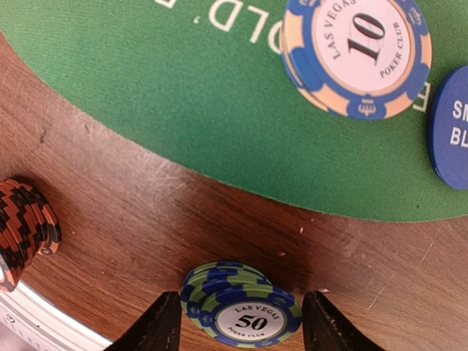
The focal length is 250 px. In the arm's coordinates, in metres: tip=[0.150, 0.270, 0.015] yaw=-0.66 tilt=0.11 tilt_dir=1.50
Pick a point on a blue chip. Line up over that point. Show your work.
Blue chip: at (447, 138)
Where the gripper would land: (241, 306)
Offset right in the image ≈ 0.074 m
Offset up in the image ≈ 0.070 m
Image right, in the arm's axes = (cos(yaw), sin(yaw)) = (cos(-0.66), sin(-0.66)) = (0.790, -0.613)
Image up, in the arm's axes = (-sin(yaw), cos(yaw)) = (0.613, 0.790)
Move = offset right · image right + offset up · image up = 0.074 · (0.790, -0.613) + 0.070 · (0.613, 0.790) = (0.101, 0.010) m
Target = tip + move = (0.150, 0.270) + (0.101, 0.010) = (0.251, 0.280) m
Length of the move = √(0.101² + 0.010²) = 0.101 m
Lined up to begin with (within 0.02 m)? 0.101 ≥ 0.02, so no
